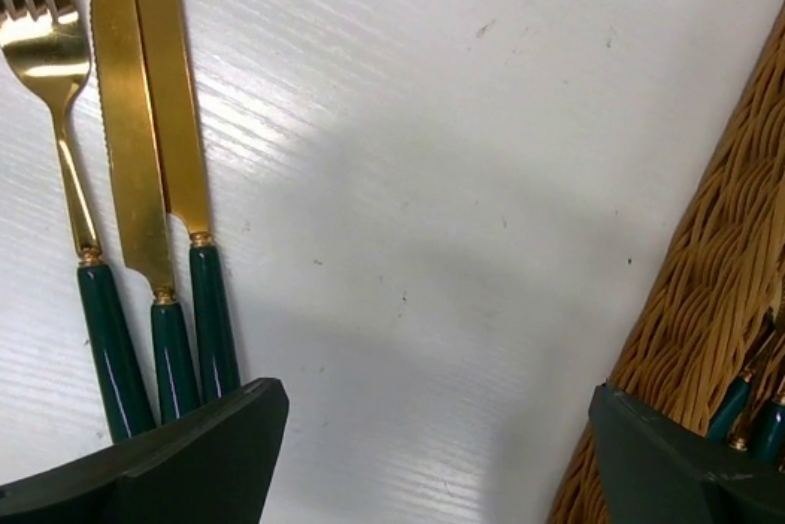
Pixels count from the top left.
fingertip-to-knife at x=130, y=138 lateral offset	left: 101 mm
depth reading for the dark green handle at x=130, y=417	202 mm
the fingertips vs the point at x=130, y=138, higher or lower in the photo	lower
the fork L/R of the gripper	left
